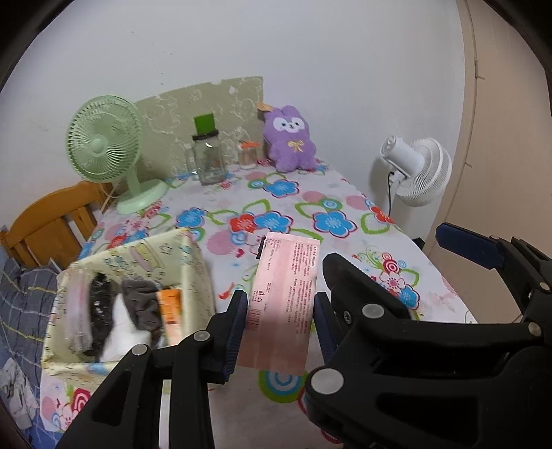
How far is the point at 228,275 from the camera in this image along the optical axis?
298mm

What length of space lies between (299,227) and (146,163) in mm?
551

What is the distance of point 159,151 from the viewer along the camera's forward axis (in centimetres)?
55.6

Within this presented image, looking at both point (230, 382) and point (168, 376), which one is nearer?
point (168, 376)

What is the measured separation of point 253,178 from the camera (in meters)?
0.55

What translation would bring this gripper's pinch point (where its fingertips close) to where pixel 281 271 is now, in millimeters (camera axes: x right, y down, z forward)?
(2, -16, 3)

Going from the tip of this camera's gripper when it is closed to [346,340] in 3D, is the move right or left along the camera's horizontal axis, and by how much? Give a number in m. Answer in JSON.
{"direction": "right", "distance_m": 0.021}

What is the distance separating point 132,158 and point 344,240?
1.610ft

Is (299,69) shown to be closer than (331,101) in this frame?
Yes

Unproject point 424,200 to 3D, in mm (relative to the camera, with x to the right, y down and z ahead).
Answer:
(514, -145, 610)

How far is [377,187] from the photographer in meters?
0.88

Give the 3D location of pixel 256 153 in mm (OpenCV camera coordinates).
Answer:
(-70, -287, 655)

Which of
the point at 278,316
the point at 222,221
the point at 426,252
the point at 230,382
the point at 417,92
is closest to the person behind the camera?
the point at 278,316

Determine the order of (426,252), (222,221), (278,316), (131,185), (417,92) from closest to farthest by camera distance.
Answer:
1. (278,316)
2. (222,221)
3. (131,185)
4. (417,92)
5. (426,252)

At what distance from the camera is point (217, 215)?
42.2cm

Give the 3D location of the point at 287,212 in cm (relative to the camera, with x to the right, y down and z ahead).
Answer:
(1.9, -5.7, 41.4)

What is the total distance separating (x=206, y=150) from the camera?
1.574 feet

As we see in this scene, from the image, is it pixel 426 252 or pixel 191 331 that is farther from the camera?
pixel 426 252

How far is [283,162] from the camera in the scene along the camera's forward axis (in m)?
0.55

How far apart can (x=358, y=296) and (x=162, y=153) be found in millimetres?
698

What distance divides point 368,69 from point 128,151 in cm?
80.1

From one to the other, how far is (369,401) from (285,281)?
0.10 meters

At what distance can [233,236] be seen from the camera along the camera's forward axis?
0.36 meters

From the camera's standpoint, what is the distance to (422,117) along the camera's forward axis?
68.4cm

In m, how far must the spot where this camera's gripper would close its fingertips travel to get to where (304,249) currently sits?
0.04

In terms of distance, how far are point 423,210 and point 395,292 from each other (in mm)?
1122

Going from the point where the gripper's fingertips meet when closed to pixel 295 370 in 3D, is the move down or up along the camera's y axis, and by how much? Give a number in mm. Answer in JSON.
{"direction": "down", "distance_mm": 38}
